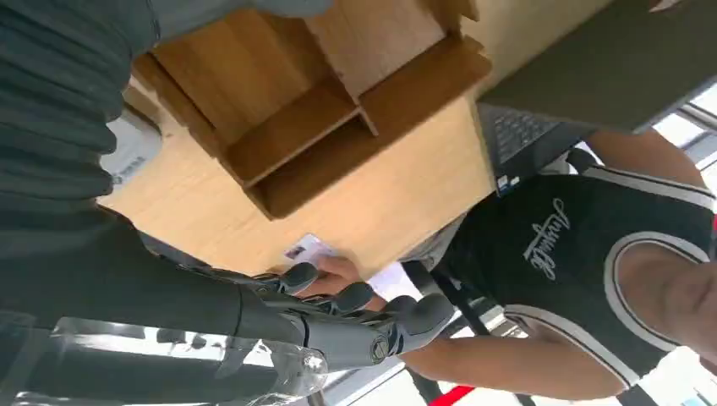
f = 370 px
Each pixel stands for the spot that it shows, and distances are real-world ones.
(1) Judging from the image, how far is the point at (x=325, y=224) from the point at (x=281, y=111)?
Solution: About 261 mm.
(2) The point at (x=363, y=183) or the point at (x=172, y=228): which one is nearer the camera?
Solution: The point at (x=172, y=228).
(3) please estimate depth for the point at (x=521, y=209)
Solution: About 782 mm.
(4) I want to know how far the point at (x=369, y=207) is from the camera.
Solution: About 540 mm.
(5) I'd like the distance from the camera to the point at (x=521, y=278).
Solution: About 748 mm.
